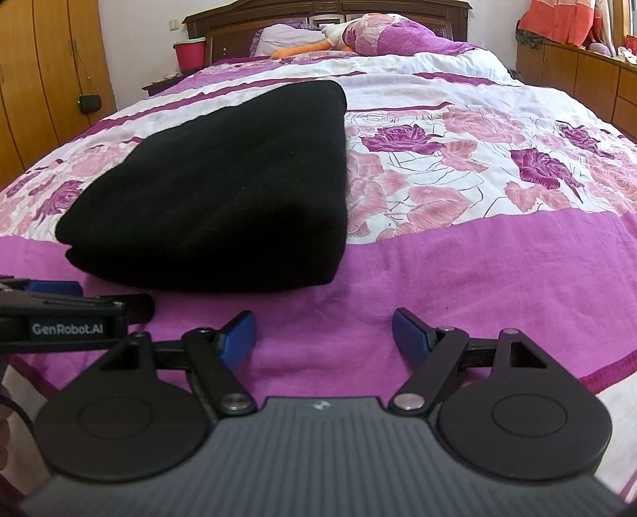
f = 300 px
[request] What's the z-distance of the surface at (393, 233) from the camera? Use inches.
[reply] 7.4 inches.
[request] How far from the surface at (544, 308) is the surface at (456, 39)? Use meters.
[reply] 2.335 meters.
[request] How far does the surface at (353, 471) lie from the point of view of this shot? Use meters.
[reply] 0.038 meters.
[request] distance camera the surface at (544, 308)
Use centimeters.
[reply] 12.4 centimeters.
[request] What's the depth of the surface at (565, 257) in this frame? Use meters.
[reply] 0.144 meters.
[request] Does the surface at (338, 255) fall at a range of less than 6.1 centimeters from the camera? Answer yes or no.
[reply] No.
